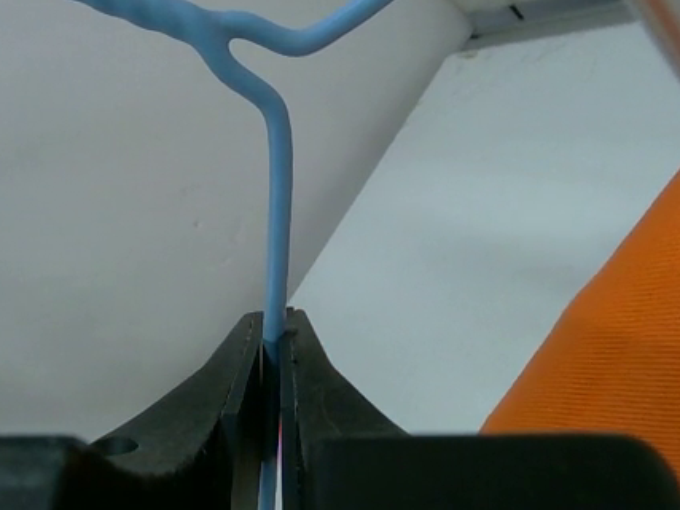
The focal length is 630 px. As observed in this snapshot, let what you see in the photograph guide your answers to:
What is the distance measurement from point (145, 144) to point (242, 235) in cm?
18.2

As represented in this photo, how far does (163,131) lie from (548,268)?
1.654 ft

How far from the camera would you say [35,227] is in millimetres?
761

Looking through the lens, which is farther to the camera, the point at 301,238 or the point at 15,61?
the point at 301,238

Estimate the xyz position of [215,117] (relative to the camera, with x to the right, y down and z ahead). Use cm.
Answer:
(-16.4, -18.2, 81.7)

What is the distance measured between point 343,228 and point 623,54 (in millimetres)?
394

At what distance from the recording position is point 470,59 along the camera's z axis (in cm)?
85.0

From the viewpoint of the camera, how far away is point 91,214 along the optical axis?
0.785 m

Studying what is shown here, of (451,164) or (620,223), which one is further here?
(451,164)

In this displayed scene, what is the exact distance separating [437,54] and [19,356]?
711 millimetres

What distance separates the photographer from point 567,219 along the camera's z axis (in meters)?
0.560

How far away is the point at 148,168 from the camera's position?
0.799m

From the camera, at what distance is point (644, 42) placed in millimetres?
610

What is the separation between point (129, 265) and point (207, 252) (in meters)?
0.106

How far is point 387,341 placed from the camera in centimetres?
65.4

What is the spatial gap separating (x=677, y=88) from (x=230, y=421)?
57.8 centimetres

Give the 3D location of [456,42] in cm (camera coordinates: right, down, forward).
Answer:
(16.9, -31.1, 92.5)

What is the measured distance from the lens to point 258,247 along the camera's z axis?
88.9 cm

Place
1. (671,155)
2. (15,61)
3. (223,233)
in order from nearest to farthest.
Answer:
(671,155) → (15,61) → (223,233)

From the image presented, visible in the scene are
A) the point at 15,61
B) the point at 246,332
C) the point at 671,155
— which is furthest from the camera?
the point at 15,61

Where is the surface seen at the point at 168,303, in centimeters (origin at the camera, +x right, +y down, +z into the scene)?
(-23.8, 6.7, 85.8)

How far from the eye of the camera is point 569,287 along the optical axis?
20.44 inches

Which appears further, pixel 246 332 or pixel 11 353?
pixel 11 353
